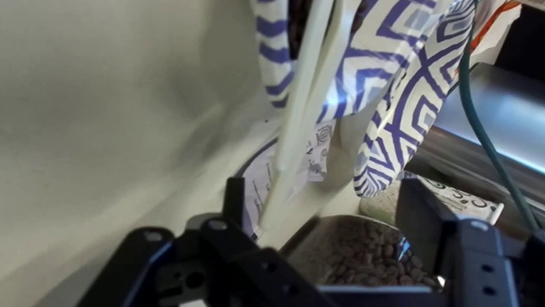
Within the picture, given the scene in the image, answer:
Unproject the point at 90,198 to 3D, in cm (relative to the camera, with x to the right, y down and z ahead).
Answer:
(-6.4, 1.6, 13.7)

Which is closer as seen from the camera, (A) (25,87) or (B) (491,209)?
(A) (25,87)

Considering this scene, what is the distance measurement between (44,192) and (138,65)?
50mm

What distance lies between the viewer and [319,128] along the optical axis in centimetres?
22.7

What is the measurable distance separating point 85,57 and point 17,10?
22mm

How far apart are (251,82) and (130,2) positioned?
0.242 feet

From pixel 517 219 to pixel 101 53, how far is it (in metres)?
0.436

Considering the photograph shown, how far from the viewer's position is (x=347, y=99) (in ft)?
0.604

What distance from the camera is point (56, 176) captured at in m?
0.122

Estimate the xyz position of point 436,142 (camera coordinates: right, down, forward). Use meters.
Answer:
(0.187, -0.012, 0.467)

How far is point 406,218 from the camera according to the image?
0.534 feet

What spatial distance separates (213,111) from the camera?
16.8 centimetres

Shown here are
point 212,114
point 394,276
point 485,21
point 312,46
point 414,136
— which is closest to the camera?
point 312,46

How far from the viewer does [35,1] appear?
0.312 feet

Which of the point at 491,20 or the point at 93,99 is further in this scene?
the point at 491,20

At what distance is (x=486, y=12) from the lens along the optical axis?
0.442 metres

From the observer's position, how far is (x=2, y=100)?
0.325 feet

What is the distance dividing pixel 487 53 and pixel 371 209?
12.51 inches

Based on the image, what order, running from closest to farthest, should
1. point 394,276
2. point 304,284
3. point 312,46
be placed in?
1. point 304,284
2. point 312,46
3. point 394,276

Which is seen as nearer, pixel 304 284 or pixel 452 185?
pixel 304 284

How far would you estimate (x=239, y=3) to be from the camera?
0.496 feet

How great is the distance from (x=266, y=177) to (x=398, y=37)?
101mm

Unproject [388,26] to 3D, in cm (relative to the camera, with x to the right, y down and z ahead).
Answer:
(5.9, -6.5, 20.8)
